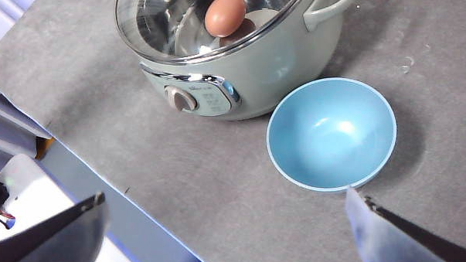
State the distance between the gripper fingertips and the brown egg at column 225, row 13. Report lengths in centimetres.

34 cm

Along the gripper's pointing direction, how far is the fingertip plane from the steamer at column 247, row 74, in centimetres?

23 cm

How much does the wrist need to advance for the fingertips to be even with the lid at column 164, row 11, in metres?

0.37 m

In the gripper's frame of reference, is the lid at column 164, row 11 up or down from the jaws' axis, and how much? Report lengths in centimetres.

up: 6 cm

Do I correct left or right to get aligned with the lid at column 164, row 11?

left

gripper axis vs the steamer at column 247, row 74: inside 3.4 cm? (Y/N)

Y

